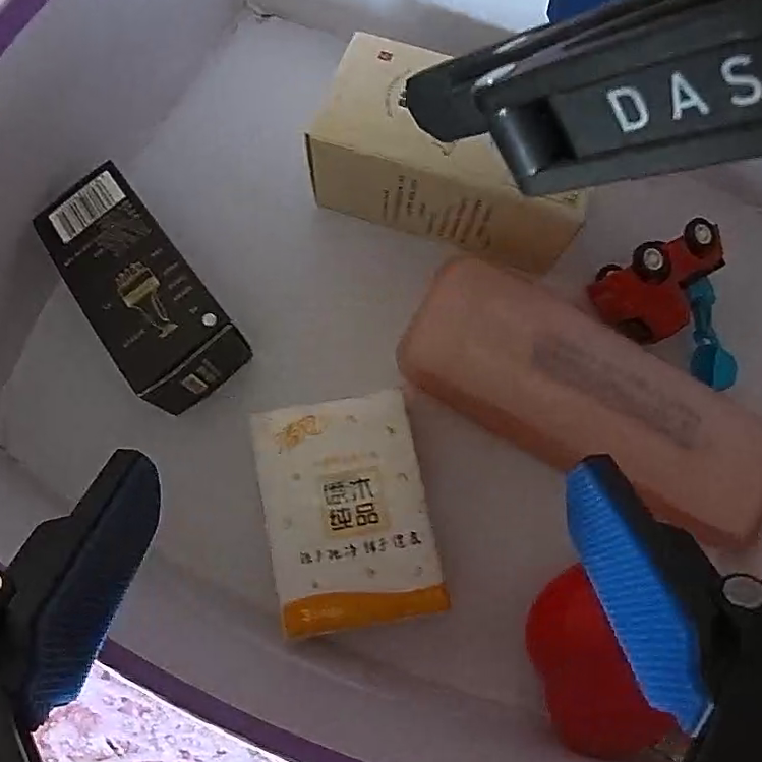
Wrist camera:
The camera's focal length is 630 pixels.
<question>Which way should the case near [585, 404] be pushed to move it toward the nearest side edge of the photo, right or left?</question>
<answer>right</answer>
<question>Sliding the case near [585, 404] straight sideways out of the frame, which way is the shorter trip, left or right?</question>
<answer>right</answer>
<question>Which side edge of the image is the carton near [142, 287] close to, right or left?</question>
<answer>left</answer>
